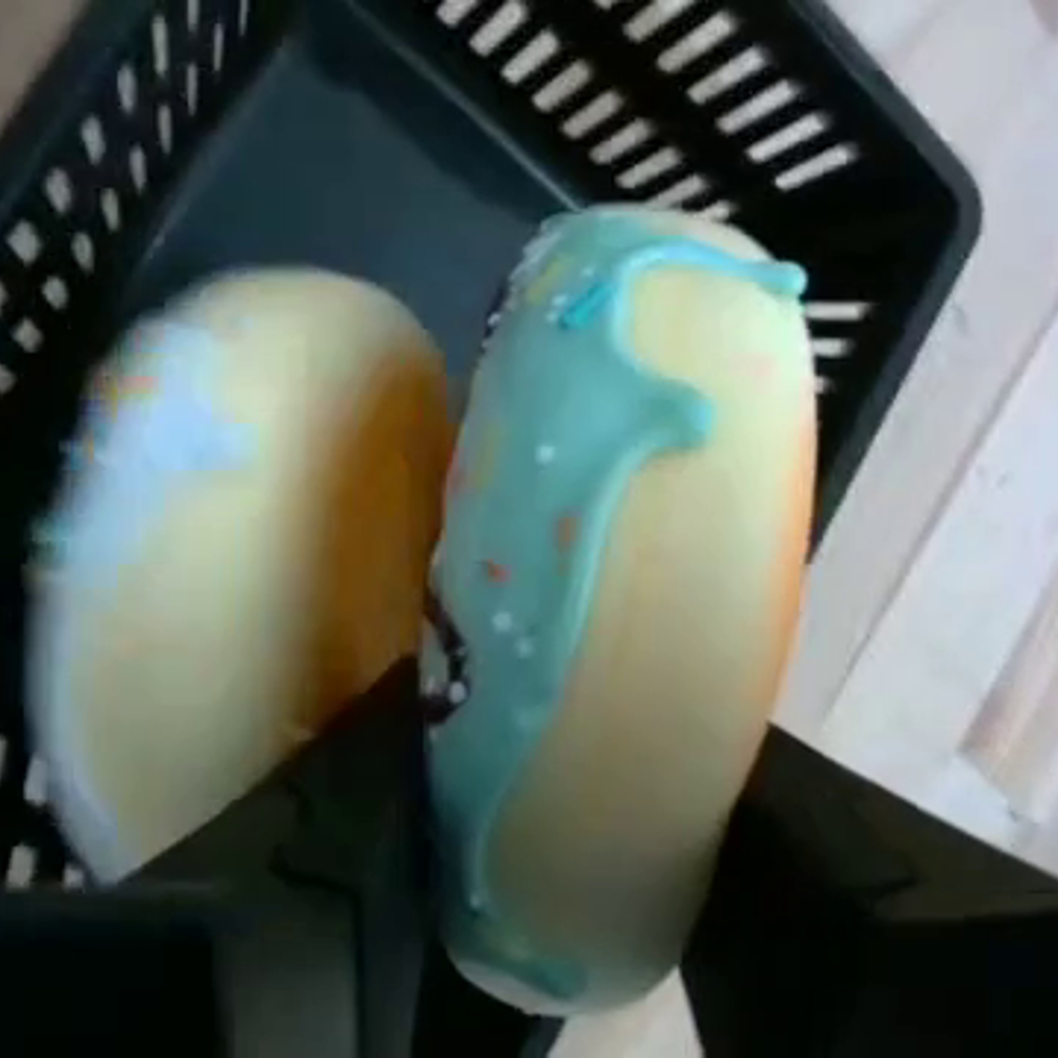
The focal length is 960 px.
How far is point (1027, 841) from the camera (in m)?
0.25
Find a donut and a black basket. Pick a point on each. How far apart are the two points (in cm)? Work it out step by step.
Donut: at (618, 556), depth ≈ 6.7 cm
Black basket: at (360, 136), depth ≈ 16.0 cm
Offset in the image plane ≈ 7.4 cm
Depth offset = 16.0 − 6.7 = 9.3 cm
Distance = √(offset in the image plane² + depth offset²) = √(7.4² + 9.3²) = 11.9 cm
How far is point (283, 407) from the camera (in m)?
0.10
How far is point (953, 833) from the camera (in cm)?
6.6
